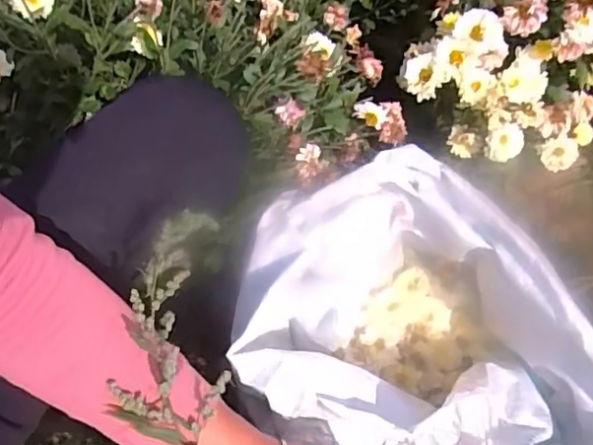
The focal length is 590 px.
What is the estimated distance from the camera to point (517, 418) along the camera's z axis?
566 mm

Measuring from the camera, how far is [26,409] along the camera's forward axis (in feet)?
1.580

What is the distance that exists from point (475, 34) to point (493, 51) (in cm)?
2.6

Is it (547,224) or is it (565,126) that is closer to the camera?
(565,126)

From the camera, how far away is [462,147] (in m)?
0.705

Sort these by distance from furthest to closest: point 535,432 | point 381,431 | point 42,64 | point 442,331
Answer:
point 442,331, point 42,64, point 535,432, point 381,431

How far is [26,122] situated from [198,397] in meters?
0.413

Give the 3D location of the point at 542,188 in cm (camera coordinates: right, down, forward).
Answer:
(44.8, -6.3, 112.4)

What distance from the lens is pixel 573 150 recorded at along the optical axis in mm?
694

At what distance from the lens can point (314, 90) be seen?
577 millimetres

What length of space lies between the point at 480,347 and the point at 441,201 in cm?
20.7

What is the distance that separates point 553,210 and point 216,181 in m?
0.796

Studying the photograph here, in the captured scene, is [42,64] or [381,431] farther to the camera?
[42,64]

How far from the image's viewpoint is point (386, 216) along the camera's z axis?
0.623 metres

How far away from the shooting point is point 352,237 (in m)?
0.612

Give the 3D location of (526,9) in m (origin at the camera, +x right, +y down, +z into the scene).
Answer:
(0.229, -0.213, 0.604)

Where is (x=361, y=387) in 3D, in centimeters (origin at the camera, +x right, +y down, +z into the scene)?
(5.6, 14.4, 53.6)

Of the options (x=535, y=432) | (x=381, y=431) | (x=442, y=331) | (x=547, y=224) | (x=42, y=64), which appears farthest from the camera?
(x=547, y=224)

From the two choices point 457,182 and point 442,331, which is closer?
point 457,182

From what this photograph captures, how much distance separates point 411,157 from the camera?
578mm

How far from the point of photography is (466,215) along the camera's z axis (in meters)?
0.570

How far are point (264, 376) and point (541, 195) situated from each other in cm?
82.1

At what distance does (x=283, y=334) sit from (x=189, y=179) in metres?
0.178
